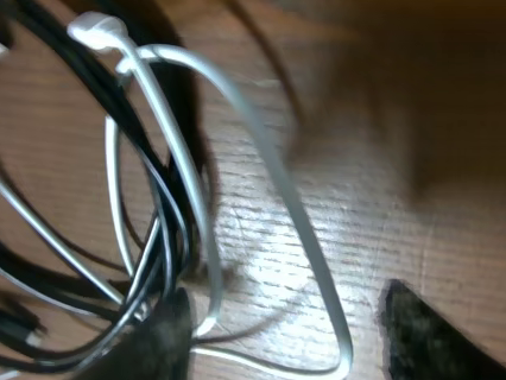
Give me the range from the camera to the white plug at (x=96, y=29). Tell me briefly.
The depth of the white plug at (x=96, y=29) is 0.105 m.
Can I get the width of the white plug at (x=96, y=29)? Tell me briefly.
The width across the white plug at (x=96, y=29) works out to 0.011 m.
